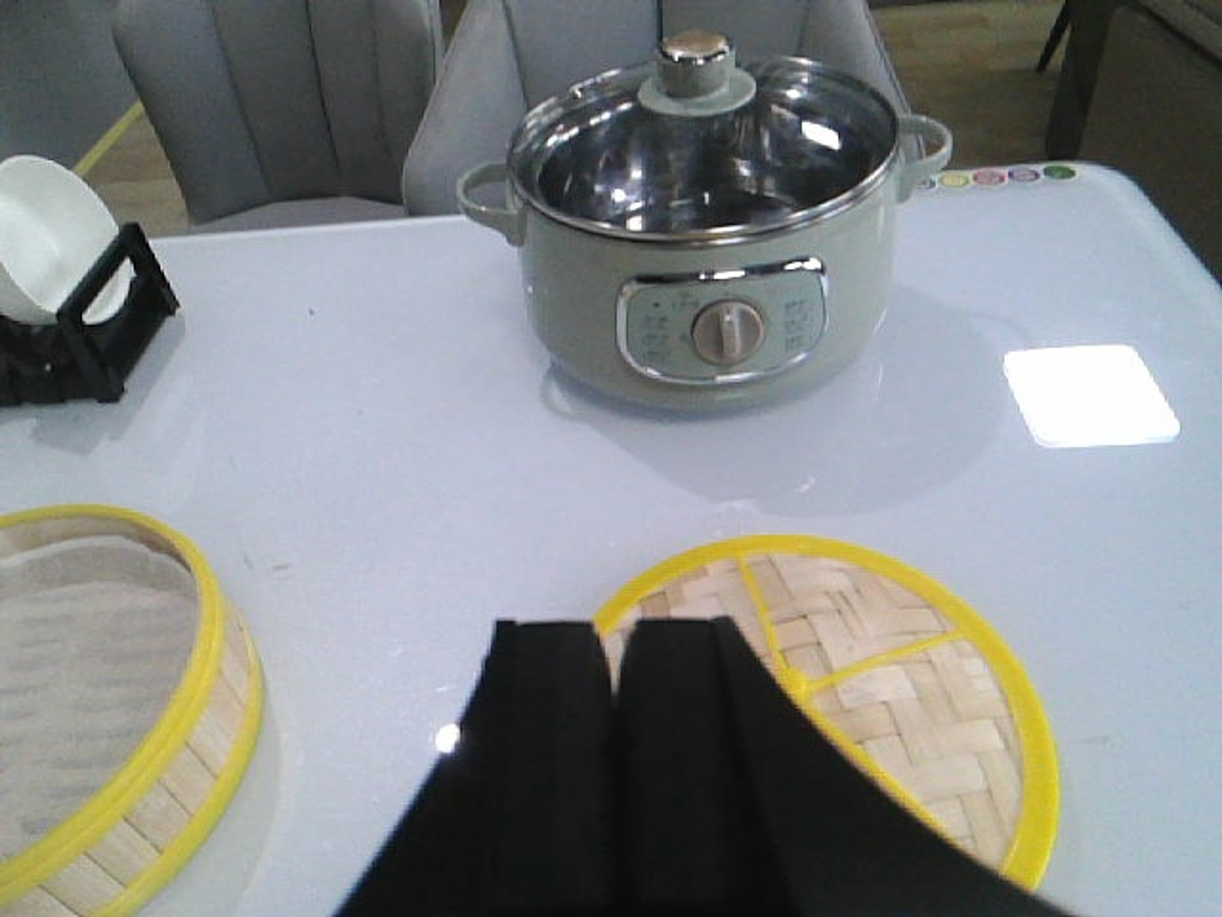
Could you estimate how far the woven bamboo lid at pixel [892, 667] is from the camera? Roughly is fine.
Depth: 42 centimeters.
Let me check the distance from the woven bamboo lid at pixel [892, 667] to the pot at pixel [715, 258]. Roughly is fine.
That's roughly 23 centimeters.
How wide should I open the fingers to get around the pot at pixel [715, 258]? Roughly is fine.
The pot at pixel [715, 258]: about 25 centimeters.
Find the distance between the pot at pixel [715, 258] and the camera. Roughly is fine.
The camera is 50 centimeters from the pot at pixel [715, 258].
